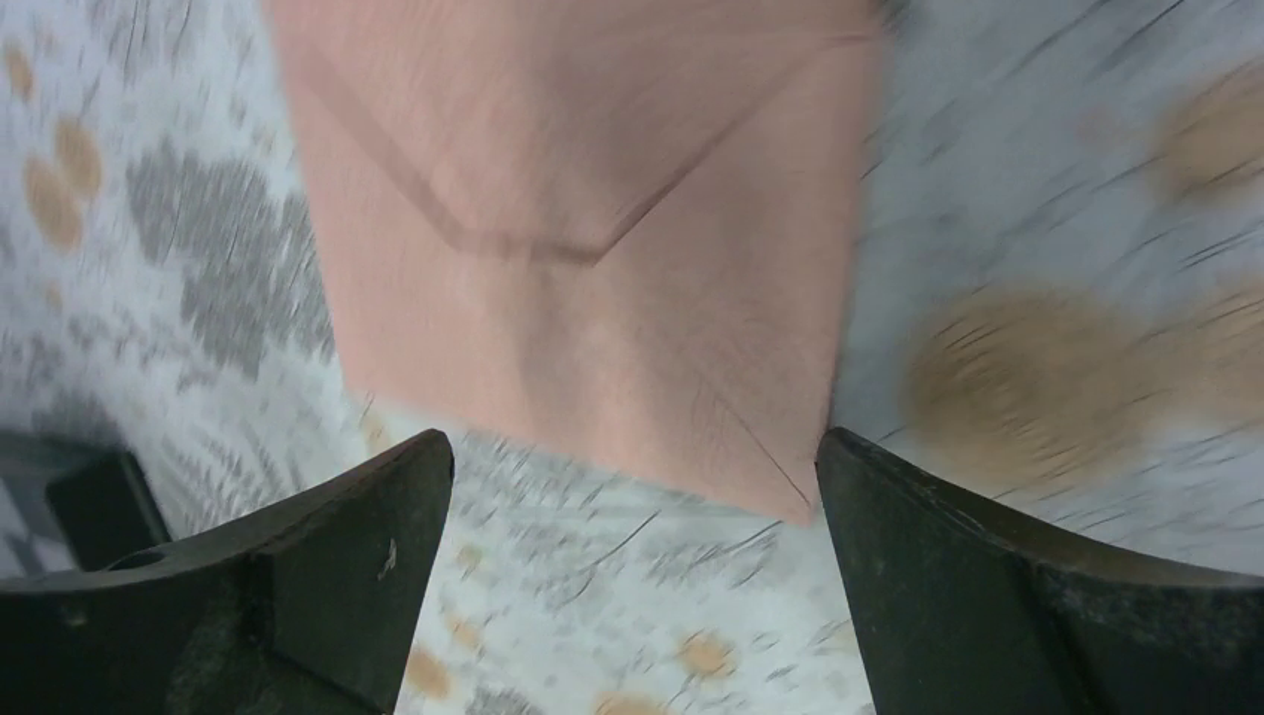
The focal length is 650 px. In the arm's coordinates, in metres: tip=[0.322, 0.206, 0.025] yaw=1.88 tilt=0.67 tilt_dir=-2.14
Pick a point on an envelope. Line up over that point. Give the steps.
Envelope: pixel (582, 160)
Spot straight below the gripper: (674, 406)
Gap right in the picture ≈ -0.024 m
Gap up in the picture ≈ 0.061 m
Picture right, in the arm's axes = (cos(yaw), sin(yaw)) = (cos(1.88), sin(1.88)) = (-0.304, 0.953)
Picture up, in the arm's axes = (-sin(yaw), cos(yaw)) = (-0.953, -0.304)
Move = gap right × picture right + gap up × picture up = -0.024 × (-0.304, 0.953) + 0.061 × (-0.953, -0.304) = (-0.051, -0.041) m
Goal = tip + move = (0.322, 0.206) + (-0.051, -0.041) = (0.271, 0.165) m
Length of the move = √((-0.051)² + (-0.041)²) = 0.065 m
Already lined up (within 0.02 m)? 0.065 ≥ 0.02, so no
